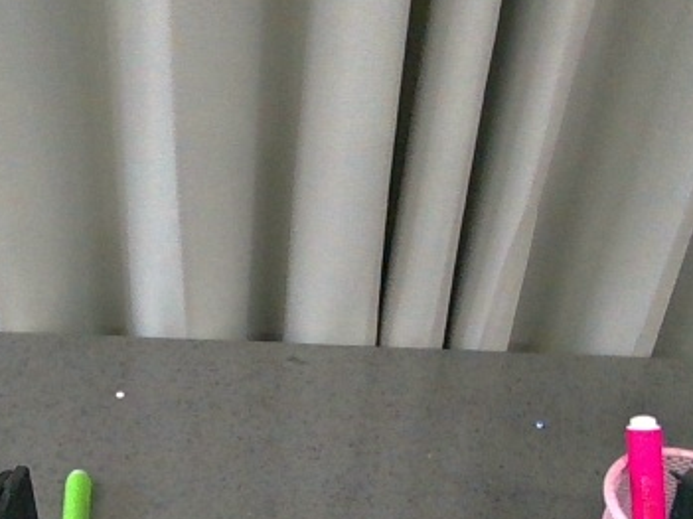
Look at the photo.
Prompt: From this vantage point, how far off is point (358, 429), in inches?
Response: Roughly 22.2 in.

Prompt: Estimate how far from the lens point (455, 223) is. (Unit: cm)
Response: It's about 62.3 cm away.

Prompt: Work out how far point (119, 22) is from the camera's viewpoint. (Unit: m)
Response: That's 0.555 m.

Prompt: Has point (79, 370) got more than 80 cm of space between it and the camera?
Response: No

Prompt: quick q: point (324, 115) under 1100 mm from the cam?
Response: Yes

